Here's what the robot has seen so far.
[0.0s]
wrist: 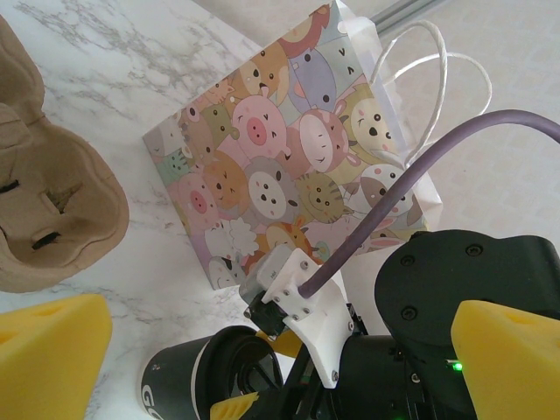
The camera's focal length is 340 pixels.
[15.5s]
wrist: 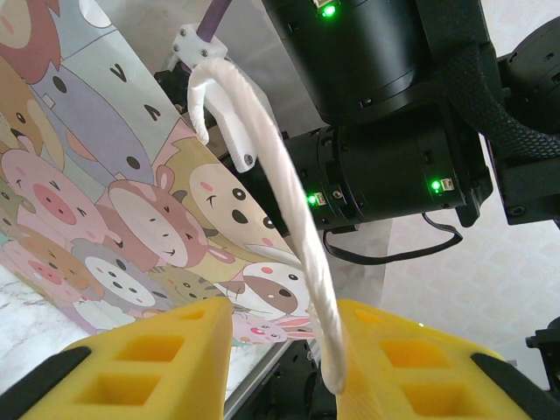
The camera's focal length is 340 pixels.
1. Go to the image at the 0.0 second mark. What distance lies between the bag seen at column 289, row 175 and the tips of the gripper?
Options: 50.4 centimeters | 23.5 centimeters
23.5 centimeters
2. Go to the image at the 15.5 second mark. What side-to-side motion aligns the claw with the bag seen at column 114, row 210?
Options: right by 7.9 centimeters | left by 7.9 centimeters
left by 7.9 centimeters
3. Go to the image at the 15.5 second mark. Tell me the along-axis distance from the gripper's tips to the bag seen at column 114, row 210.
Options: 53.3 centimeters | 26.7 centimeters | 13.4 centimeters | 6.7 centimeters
6.7 centimeters
